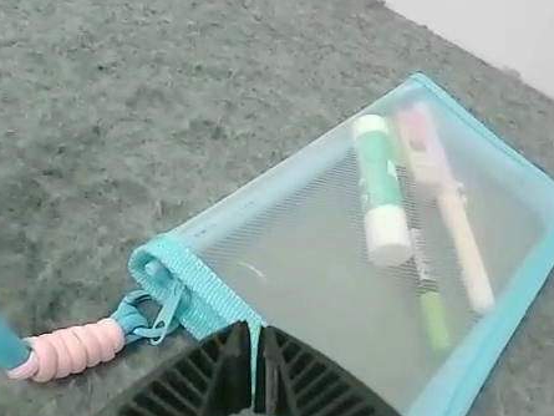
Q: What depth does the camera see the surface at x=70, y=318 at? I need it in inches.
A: 8.8 in
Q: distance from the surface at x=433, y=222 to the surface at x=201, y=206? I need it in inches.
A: 5.3 in
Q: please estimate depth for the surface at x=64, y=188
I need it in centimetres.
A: 26.2 cm
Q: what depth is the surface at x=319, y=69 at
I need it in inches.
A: 14.7 in
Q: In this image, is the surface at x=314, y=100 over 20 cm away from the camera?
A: Yes
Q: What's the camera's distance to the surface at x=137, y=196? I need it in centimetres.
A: 27.1 cm
